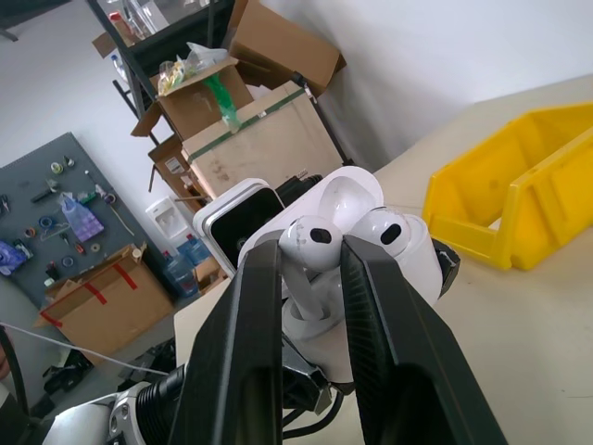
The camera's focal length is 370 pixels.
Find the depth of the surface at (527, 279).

30.6 cm.

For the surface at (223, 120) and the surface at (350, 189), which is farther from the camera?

The surface at (223, 120).

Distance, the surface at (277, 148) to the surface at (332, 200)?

93.2 cm.

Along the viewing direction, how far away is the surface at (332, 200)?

12.6 cm.

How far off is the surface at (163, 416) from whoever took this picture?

25.2 cm.

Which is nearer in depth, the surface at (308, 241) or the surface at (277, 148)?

The surface at (308, 241).

